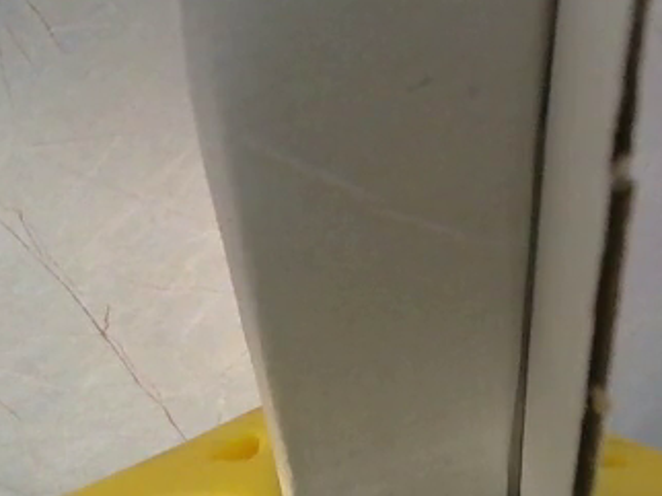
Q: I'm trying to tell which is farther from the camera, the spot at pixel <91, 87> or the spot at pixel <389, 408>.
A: spot at pixel <91, 87>
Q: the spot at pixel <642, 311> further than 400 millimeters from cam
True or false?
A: false
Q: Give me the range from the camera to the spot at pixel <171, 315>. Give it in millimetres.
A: 207
